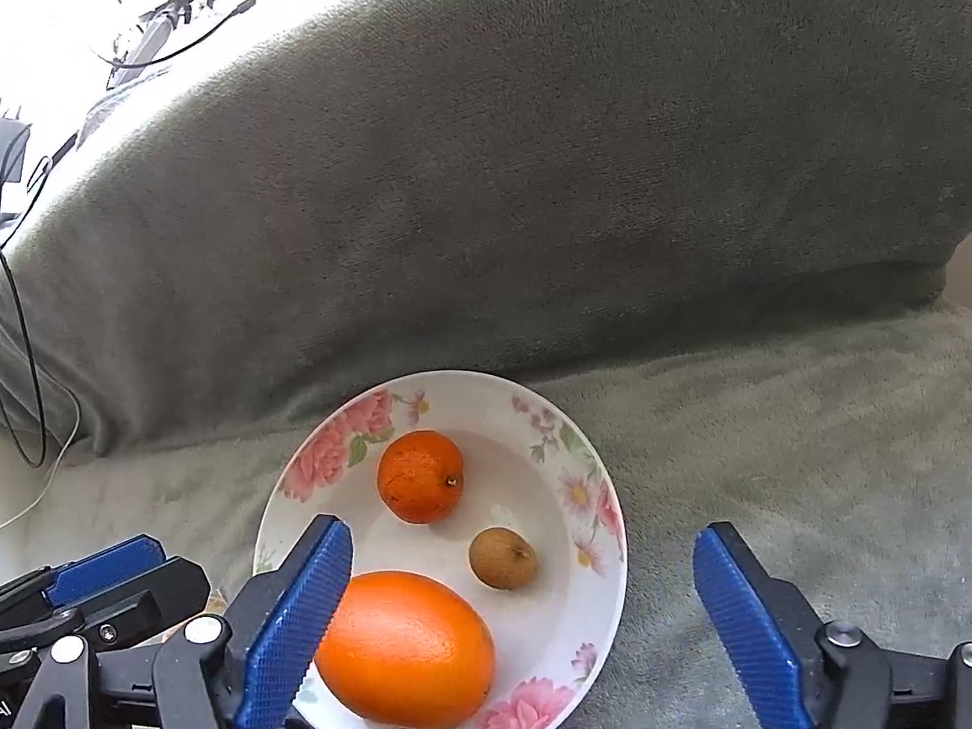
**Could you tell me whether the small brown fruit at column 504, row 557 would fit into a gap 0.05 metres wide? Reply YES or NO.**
YES

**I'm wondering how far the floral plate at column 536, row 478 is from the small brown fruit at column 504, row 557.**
0.037 metres

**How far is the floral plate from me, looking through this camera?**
0.221 metres

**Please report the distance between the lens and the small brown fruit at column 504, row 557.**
0.205 metres

